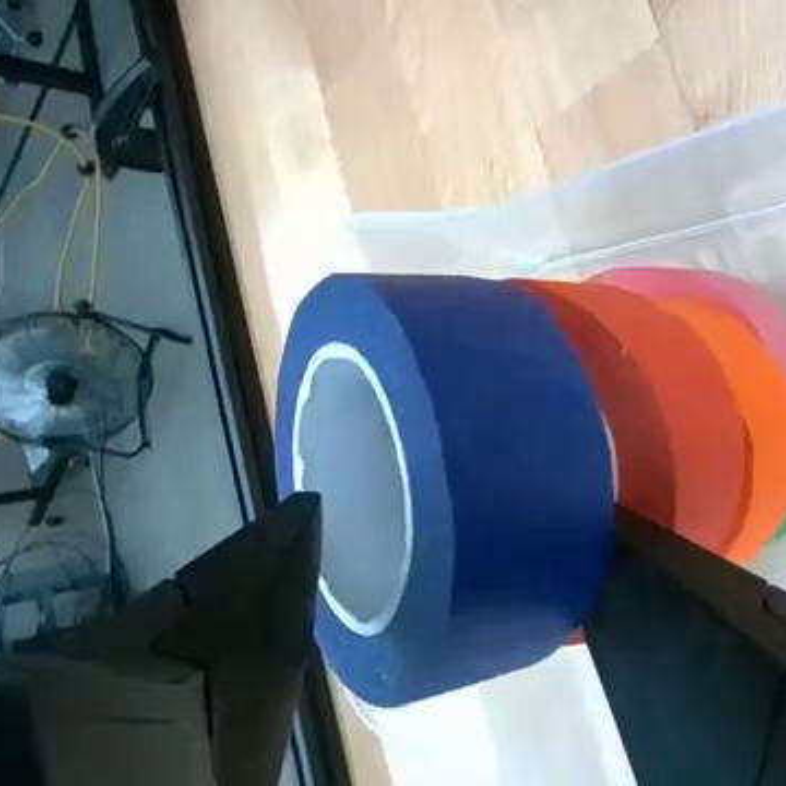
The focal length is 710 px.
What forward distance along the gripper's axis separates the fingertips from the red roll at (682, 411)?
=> 0.5 cm.
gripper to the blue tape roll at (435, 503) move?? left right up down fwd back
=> 0.3 cm left, then 1.6 cm up, then 2.3 cm back.
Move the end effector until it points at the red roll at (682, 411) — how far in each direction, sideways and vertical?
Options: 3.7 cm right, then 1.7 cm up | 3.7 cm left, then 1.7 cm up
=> 3.7 cm right, then 1.7 cm up
